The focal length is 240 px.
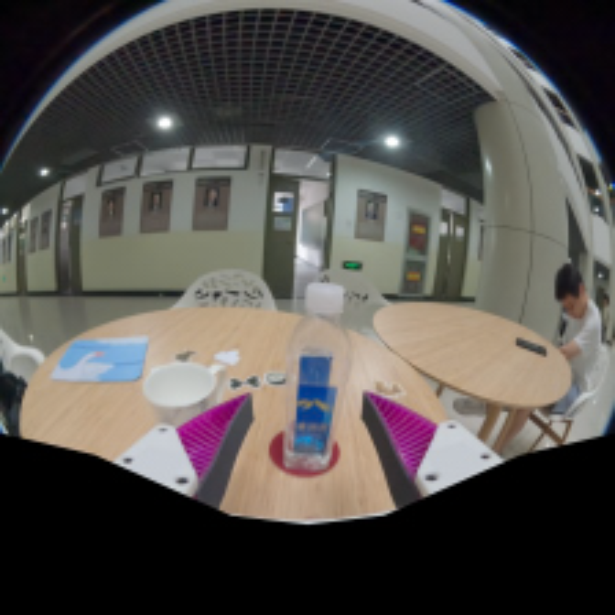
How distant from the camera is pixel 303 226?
13.345ft

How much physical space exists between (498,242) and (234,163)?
12.416 ft

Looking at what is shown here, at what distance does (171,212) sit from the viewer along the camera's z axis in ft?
10.804

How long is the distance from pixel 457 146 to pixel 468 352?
320.9 centimetres

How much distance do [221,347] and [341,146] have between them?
379.8cm

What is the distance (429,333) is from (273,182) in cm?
374.4

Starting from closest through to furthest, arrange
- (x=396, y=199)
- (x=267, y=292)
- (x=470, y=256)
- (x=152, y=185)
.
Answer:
(x=267, y=292) < (x=152, y=185) < (x=396, y=199) < (x=470, y=256)

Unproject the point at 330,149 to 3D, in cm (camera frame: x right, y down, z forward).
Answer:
(37.6, -258.4, 333.5)

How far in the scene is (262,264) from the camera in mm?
3969

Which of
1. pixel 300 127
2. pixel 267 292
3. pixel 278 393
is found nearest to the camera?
pixel 278 393

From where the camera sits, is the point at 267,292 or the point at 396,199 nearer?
the point at 267,292

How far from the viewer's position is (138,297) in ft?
11.609

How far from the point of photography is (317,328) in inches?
7.78

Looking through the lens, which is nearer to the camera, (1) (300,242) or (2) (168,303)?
(2) (168,303)

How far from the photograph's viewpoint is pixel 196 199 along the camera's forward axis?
10.936ft

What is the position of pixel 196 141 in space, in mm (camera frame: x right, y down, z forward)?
(-1718, -2542, 2722)

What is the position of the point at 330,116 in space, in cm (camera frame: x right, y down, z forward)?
(26.9, -223.8, 215.4)

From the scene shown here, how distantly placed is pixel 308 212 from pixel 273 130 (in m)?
1.667

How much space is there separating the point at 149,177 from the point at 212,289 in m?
3.411

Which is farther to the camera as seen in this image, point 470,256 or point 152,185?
point 470,256

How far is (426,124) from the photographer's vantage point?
188.8 centimetres

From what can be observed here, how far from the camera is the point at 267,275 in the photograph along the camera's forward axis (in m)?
4.134

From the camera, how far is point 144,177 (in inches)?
114.58
